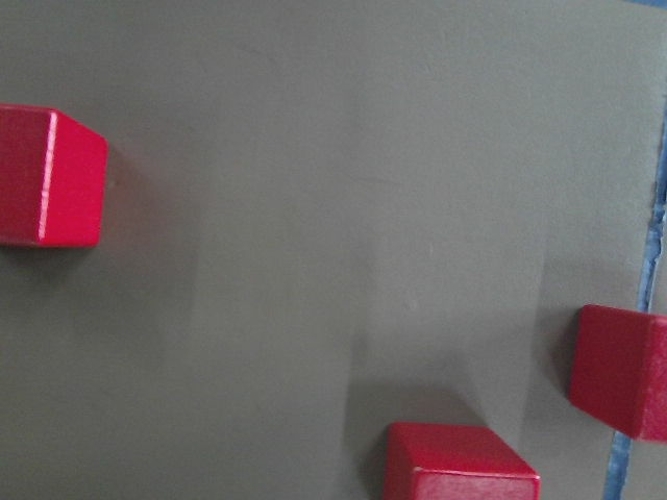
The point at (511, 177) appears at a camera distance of 23.5 cm.
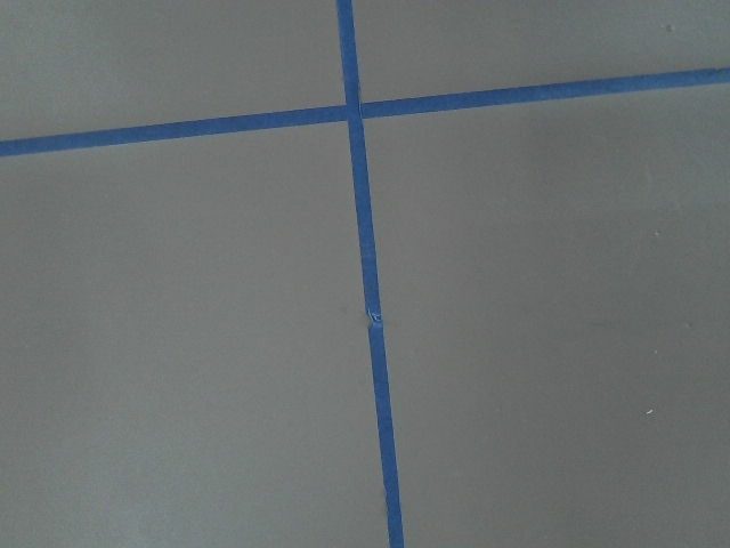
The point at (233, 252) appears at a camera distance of 34.9 cm.
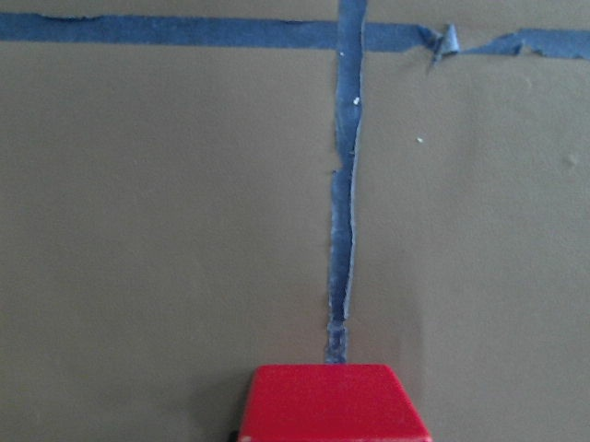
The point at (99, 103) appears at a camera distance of 15.4 cm.
